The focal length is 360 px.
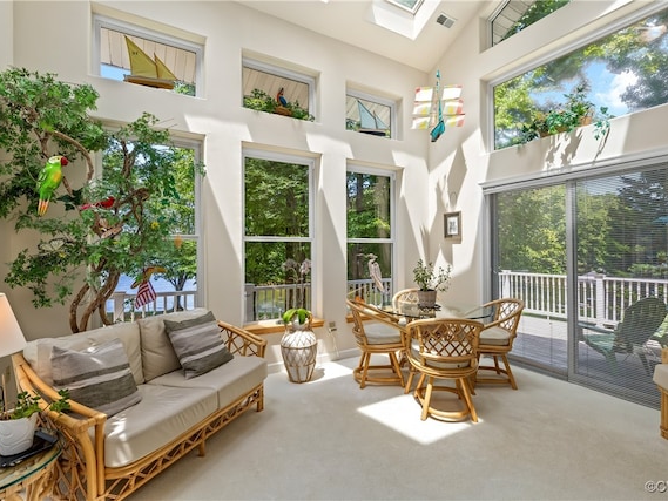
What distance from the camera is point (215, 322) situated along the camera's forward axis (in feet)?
9.70

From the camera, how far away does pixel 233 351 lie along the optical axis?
3.46m

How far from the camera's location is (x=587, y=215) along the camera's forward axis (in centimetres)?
333

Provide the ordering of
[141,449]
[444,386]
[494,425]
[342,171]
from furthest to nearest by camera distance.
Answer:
[342,171]
[444,386]
[494,425]
[141,449]

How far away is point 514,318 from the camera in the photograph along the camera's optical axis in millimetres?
3435

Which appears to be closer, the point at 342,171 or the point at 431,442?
the point at 431,442

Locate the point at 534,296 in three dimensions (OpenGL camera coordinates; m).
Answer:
(2.18, -0.50, -3.80)

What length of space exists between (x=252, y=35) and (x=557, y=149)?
336 cm

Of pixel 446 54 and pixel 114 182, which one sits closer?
pixel 114 182

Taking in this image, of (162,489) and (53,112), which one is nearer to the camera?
(162,489)

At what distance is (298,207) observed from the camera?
4.23 meters

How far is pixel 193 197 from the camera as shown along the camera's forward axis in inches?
141

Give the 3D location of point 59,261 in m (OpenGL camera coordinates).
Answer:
(-1.98, -0.08, -2.62)

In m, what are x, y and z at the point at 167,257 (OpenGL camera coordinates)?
(-1.31, -0.06, -2.84)

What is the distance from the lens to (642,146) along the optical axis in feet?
9.54

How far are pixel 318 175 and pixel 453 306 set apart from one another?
2.13 metres

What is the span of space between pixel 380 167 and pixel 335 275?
5.30ft

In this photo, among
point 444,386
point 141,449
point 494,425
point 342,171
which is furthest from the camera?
point 342,171

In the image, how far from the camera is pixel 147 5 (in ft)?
10.8

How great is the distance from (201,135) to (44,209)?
5.01 ft

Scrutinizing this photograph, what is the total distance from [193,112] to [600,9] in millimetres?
3893

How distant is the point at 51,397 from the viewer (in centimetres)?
182

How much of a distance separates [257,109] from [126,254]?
2.13m
